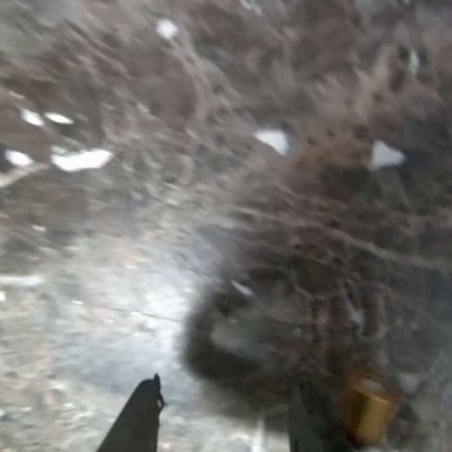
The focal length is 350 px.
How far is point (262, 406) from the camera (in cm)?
10.5
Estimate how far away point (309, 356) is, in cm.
10.0
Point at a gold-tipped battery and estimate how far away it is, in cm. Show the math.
Position in the image: (370, 406)
Edges: (366, 445), (375, 374)
Span in the image = sqrt((375 - 366)^2 + (445 - 374)^2) = 72 px
Real span: about 2.0 cm
Depth = focal length * real span / span in the image = 350 * 2.0 / 72 = 9.7 cm
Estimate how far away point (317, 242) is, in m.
0.096
